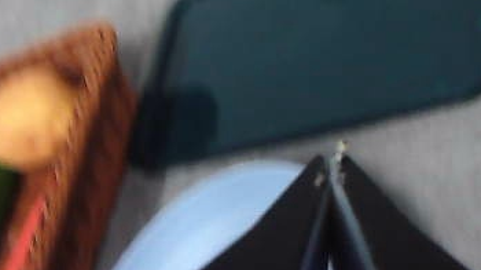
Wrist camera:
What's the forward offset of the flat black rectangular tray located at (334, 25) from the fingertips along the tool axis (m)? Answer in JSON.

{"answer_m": 0.254}

